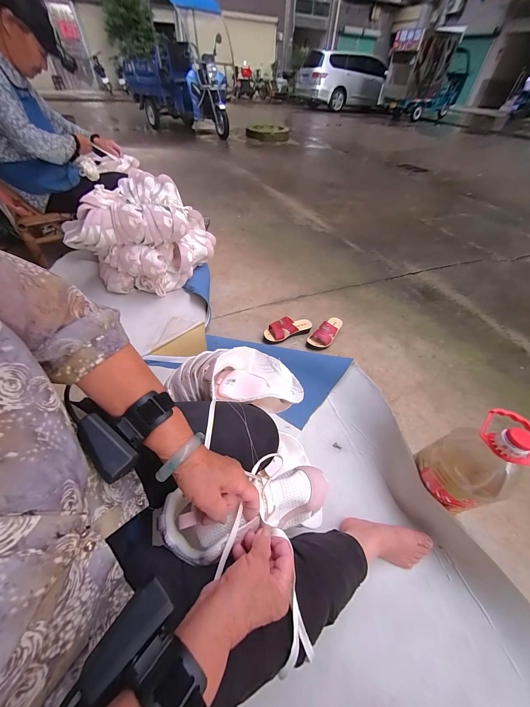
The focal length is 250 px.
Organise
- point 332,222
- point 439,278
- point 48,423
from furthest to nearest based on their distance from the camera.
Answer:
point 332,222, point 439,278, point 48,423

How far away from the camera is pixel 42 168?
40.60 inches

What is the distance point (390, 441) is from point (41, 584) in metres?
0.772

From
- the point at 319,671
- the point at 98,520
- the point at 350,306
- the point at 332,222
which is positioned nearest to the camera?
the point at 98,520

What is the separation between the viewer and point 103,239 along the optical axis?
3.109 ft

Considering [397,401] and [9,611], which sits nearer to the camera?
[9,611]

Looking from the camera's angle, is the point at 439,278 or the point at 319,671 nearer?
the point at 319,671

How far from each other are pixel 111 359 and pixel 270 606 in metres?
0.293

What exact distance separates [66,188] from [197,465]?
1.423 m

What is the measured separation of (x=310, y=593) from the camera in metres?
0.305

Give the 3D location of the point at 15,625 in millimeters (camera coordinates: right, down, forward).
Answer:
(-143, 156, 143)

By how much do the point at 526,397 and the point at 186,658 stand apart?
4.159 ft

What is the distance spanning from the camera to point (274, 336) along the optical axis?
103.8 centimetres

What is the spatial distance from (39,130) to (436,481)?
1.682m

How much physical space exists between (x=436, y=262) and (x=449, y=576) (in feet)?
5.773

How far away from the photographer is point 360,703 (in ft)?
1.439

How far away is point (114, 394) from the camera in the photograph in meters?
0.267

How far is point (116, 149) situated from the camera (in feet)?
4.035

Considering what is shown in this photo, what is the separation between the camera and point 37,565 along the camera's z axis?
0.512 feet

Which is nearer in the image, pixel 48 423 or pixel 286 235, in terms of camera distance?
pixel 48 423

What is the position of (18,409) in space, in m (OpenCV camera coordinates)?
(-0.182, 0.041, 0.184)

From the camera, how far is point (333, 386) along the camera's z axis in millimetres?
898

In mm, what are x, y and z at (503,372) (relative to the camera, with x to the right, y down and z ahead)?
(1004, 81, 1050)
